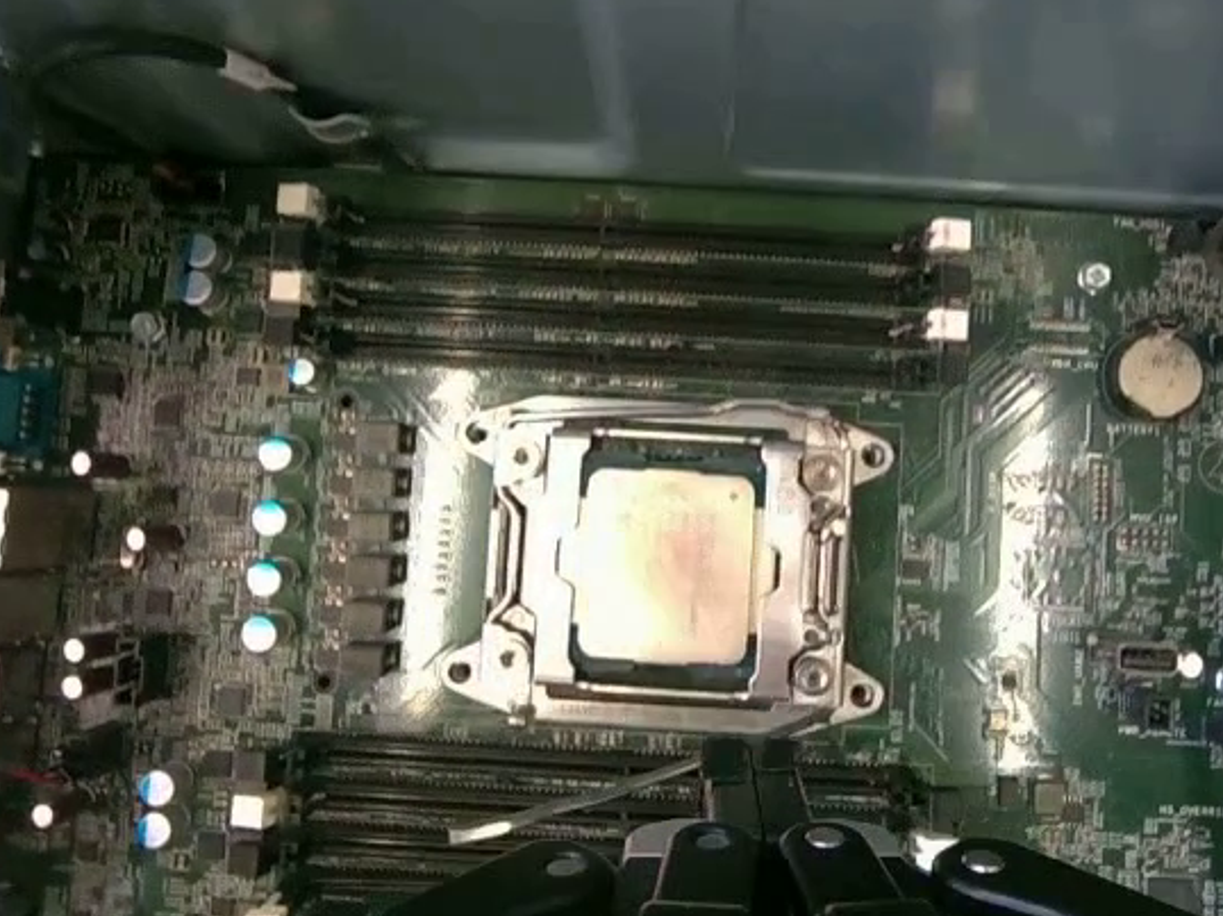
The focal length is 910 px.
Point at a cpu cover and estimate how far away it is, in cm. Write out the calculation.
Position in the image: (833, 562)
Edges: (489, 557), (846, 571)
Span in pixels = sqrt((846 - 489)^2 + (571 - 557)^2) = 357 px
True span: about 8.2 cm
Depth = focal length * true span / span in pixels = 910 * 8.2 / 357 = 20.9 cm
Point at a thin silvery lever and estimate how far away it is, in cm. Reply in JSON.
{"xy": [587, 798], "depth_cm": 20.6}
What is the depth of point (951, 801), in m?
0.207
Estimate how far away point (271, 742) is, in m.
0.209
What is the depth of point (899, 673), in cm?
21.1
